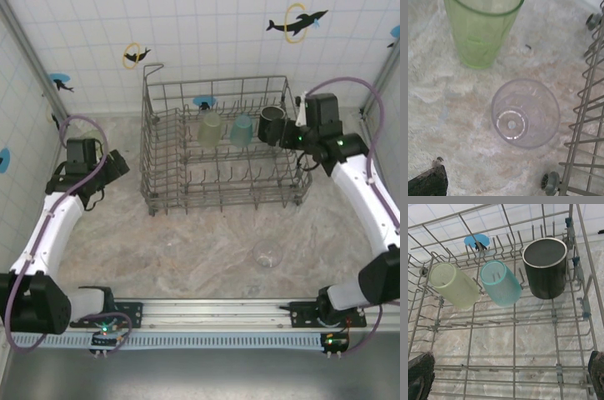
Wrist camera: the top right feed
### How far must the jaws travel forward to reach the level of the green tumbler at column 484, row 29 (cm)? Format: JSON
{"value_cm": 13.8}

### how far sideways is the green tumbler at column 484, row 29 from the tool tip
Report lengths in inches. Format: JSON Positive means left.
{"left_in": 2.1}

